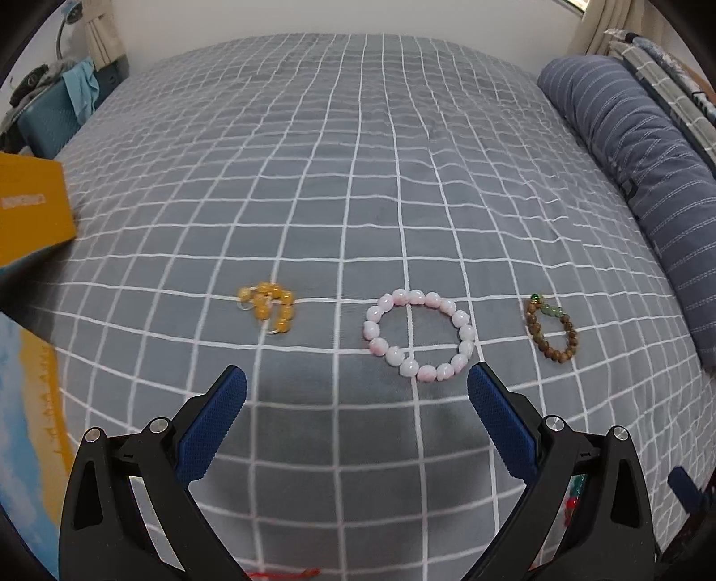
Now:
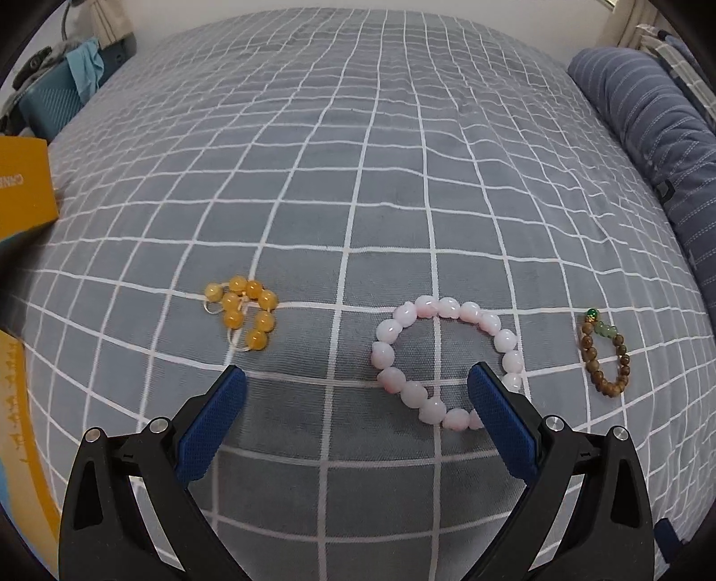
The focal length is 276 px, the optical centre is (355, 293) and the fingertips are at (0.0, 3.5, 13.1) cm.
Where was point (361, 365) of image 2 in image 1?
[357, 338]
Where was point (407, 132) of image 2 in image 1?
[385, 162]
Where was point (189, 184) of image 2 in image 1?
[209, 210]
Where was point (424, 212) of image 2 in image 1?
[398, 229]
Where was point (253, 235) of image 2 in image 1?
[271, 252]
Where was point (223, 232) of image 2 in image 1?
[246, 249]
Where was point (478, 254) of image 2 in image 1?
[440, 258]
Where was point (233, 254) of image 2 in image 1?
[256, 266]
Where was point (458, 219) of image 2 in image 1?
[424, 233]
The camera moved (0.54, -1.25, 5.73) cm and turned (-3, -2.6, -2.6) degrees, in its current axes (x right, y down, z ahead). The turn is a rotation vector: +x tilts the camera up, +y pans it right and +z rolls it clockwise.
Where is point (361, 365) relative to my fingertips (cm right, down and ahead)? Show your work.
Match in image 1: (357, 338)
Lens distortion: small
Without the rotation = (357, 338) rotated by (3, 2.6, 2.6) degrees = (368, 324)
Parallax in y = 324 − 365 = -41 px
Pixels from centre = 324 − 293 = 31 px
Depth = (focal length × move down − pixels from centre × move ahead) ÷ parallax = (276 × (-1.25) − 31 × 5.73) ÷ (-41) = (-345 − 177.63) ÷ (-41) = -522.63 ÷ (-41) = 12.7 cm
Right of the camera = (x − centre x) × depth ÷ focal length = (361 − 355) × 12.7 ÷ 276 = 0.3 cm
Down from the camera = (y − centre y) × depth ÷ focal length = (365 − 293) × 12.7 ÷ 276 = 3.3 cm
From the fingertips = (right, down, depth) − fingertips = (0.3, 3.3, 12.7) − (0.0, 3.5, 13.1) = (0.3, -0.2, -0.4) cm
If I closed now, would that point be between the fingertips? yes
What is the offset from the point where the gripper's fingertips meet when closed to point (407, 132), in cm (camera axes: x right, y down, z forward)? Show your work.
Match in image 1: (385, 162)
Lens distortion: too large to triangulate
Depth ≈ 22.3 cm
Right of the camera ≈ 4.9 cm
Down from the camera ≈ -15.1 cm
From the fingertips = (right, down, depth) − fingertips = (4.9, -15.1, 22.3) − (0.0, 3.5, 13.1) = (4.9, -18.6, 9.2) cm
If I closed now, would that point be between the fingertips? no
